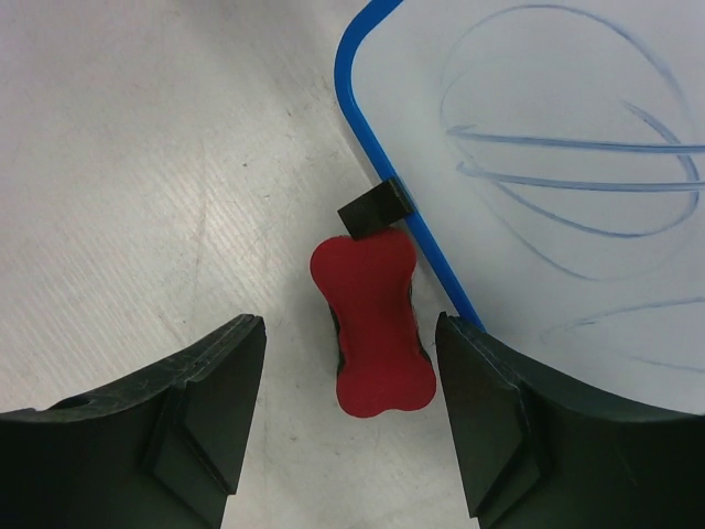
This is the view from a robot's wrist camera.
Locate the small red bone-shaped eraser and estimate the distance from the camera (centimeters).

[375, 314], 16.2 cm

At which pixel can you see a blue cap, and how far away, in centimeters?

No blue cap in this image.

